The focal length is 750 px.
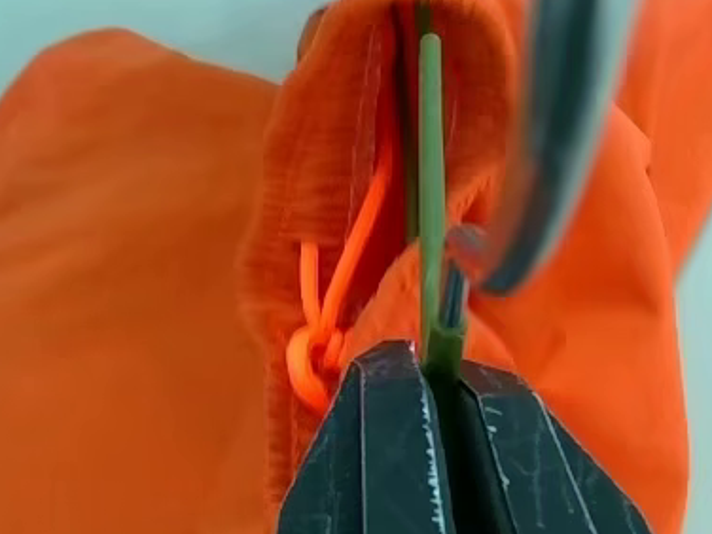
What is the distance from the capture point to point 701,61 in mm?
293

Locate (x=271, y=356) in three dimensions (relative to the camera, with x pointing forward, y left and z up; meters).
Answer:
(0.149, 0.017, -0.018)

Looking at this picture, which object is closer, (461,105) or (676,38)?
(461,105)

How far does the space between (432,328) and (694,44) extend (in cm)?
26.0

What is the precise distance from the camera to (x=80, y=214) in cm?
26.0

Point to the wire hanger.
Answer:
(427, 178)

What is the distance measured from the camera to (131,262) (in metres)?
0.250

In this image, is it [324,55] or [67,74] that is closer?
[324,55]

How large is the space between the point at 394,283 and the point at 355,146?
0.030 m

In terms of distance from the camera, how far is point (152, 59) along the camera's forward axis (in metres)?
0.299

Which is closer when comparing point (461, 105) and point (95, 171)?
point (461, 105)

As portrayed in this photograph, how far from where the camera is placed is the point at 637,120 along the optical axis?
0.276 m

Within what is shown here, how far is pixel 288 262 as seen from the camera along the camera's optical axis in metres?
0.152

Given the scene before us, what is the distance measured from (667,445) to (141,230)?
0.591 feet

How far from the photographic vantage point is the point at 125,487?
207mm

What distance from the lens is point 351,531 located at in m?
0.060

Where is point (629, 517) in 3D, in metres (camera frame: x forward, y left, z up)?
(0.062, -0.024, -0.022)

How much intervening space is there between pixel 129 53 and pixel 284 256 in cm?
18.5
